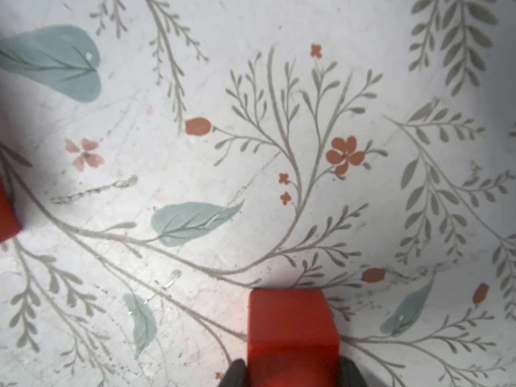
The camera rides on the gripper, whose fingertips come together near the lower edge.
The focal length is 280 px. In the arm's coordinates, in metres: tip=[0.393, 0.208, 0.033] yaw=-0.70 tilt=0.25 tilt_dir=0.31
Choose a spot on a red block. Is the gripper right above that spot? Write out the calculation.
Red block: pixel (291, 321)
Going straight down, the gripper lands at: (296, 376)
Error right in the picture ≈ -0.001 m
Error up in the picture ≈ 0.017 m
Picture right, in the arm's axes = (cos(yaw), sin(yaw)) = (cos(-0.70), sin(-0.70)) = (0.765, -0.644)
Picture up, in the arm's axes = (-sin(yaw), cos(yaw)) = (0.644, 0.765)
Move = error right · picture right + error up · picture up = -0.001 · (0.765, -0.644) + 0.017 · (0.644, 0.765) = (0.010, 0.014) m
Target = tip + move = (0.393, 0.208) + (0.010, 0.014) = (0.403, 0.222) m
Length of the move = √(0.010² + 0.014²) = 0.017 m
Lined up (within 0.02 m)? 0.017 < 0.02, so yes
